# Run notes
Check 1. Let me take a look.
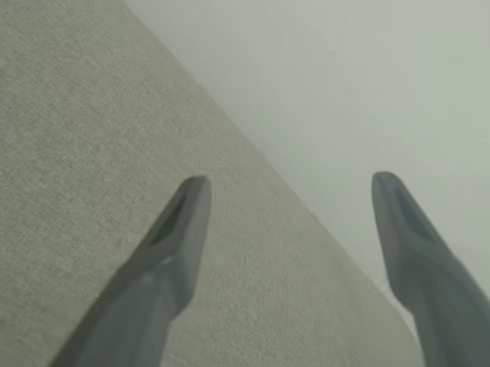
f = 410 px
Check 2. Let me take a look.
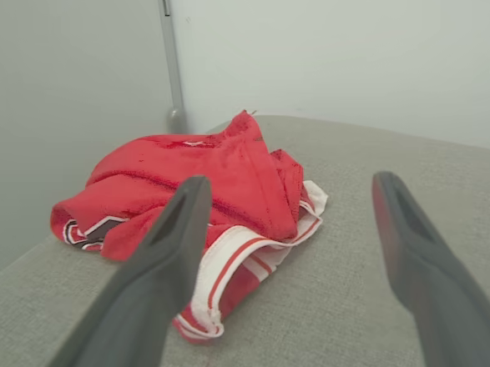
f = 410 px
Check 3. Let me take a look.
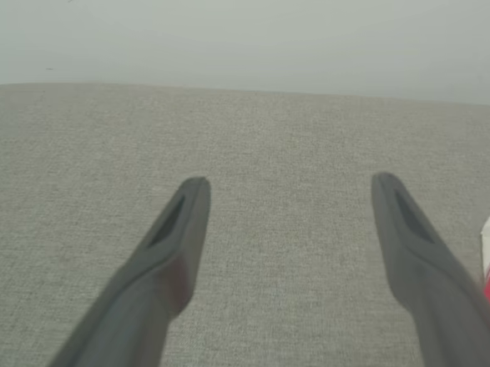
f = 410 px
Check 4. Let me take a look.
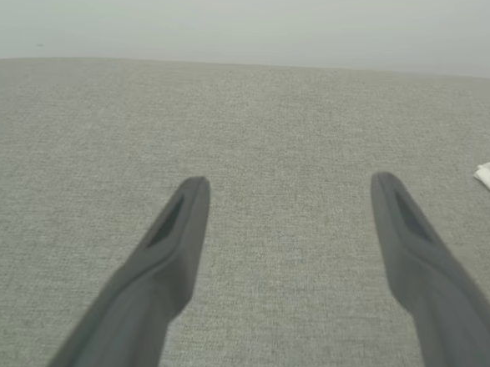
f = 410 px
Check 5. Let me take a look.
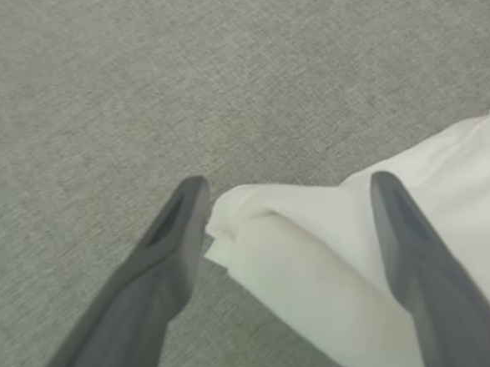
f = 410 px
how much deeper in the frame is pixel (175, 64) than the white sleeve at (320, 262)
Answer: ~7.1 centimeters
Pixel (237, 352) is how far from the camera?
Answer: ~14.5 centimeters
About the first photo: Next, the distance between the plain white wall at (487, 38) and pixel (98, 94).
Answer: ~55.9 centimeters
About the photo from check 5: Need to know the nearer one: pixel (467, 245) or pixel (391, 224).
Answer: pixel (391, 224)
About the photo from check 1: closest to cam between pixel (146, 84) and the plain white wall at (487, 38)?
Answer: pixel (146, 84)
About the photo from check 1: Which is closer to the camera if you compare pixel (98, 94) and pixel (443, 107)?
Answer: pixel (98, 94)
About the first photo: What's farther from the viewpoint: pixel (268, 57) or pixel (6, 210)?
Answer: pixel (268, 57)
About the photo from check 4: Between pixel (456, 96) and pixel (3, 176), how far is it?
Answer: ~41.3 centimeters
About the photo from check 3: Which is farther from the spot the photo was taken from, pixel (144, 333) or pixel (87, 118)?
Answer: pixel (87, 118)
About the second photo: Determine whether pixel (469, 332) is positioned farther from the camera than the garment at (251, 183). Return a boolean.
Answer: false
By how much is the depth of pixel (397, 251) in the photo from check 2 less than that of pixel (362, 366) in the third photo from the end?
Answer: 12.8 centimeters
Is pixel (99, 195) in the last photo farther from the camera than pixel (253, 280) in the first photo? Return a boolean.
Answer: false
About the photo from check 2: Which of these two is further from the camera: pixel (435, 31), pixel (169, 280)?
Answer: pixel (435, 31)
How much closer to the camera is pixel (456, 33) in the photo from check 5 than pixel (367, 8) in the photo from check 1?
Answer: 38.0 centimeters
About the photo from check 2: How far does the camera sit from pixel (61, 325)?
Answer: ~29.0 centimeters
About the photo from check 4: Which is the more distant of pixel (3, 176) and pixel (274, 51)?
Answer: pixel (274, 51)
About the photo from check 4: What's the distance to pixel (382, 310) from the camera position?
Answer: ~22.1 centimeters
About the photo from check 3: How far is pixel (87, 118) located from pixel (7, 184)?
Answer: ~11.0 centimeters
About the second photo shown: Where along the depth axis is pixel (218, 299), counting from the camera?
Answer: ~26.0 centimeters
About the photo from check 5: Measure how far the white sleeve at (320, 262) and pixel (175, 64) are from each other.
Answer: ~11.6 centimeters
